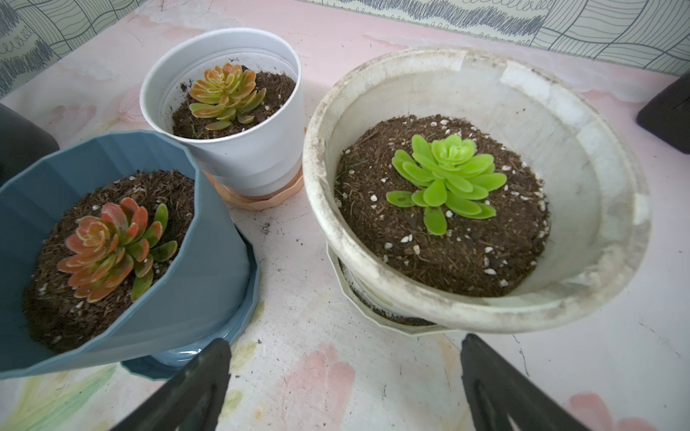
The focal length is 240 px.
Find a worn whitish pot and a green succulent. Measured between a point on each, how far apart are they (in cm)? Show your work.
Worn whitish pot: pixel (516, 102), depth ~ 16.3 cm
Green succulent: pixel (454, 177), depth ~ 13.9 cm
Difference in the image plane ~ 7.4 cm
Depth difference = 16.3 - 13.9 = 2.4 cm
Straight-line distance = sqrt(difference in the image plane**2 + depth difference**2) = sqrt(7.4**2 + 2.4**2) = 7.8 cm
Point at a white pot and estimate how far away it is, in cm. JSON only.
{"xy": [252, 160], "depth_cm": 19.9}
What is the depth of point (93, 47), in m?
0.459
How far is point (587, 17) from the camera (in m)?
0.370
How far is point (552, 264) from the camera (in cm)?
12.9
